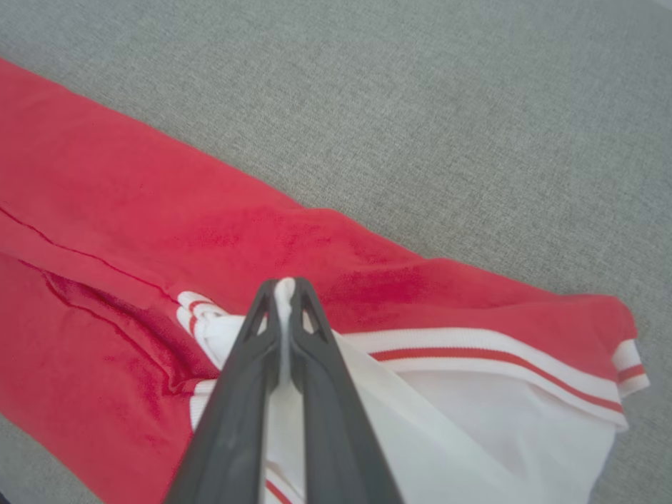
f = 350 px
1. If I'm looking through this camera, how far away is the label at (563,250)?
Can't see any label.
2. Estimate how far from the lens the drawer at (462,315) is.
Not in frame.
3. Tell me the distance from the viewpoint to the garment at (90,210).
6.7 inches.
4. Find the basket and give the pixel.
Not visible.
